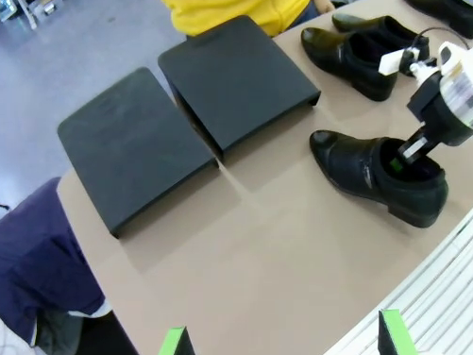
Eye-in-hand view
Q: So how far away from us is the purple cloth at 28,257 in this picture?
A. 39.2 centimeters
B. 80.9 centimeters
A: B. 80.9 centimeters
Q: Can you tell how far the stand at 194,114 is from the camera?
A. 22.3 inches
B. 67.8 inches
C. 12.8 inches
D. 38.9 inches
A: A. 22.3 inches
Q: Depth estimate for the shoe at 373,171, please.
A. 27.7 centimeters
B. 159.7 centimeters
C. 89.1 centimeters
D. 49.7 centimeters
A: D. 49.7 centimeters
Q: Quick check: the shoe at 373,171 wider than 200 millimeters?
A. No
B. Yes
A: A. No
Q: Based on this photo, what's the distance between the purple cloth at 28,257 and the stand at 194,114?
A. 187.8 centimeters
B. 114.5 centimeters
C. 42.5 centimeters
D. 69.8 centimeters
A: D. 69.8 centimeters
